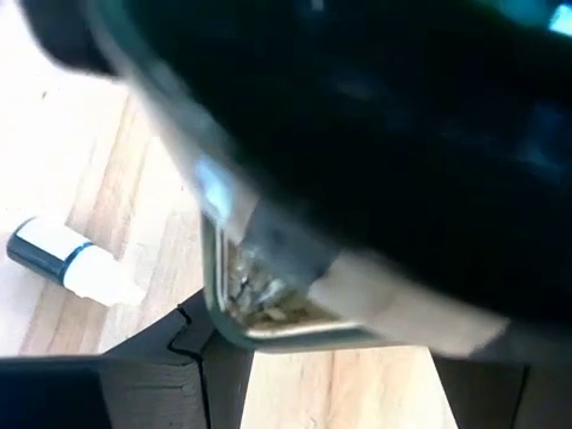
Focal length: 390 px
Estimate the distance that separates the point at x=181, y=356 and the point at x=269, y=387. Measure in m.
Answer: 0.101m.
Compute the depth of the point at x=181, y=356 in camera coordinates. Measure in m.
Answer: 0.058m.
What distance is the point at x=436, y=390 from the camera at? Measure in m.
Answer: 0.153m.
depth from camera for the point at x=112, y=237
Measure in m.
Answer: 0.163m.
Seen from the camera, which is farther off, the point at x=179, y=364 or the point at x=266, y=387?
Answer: The point at x=266, y=387.
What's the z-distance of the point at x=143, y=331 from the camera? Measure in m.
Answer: 0.066m.
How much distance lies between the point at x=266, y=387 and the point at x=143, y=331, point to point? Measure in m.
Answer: 0.095m.
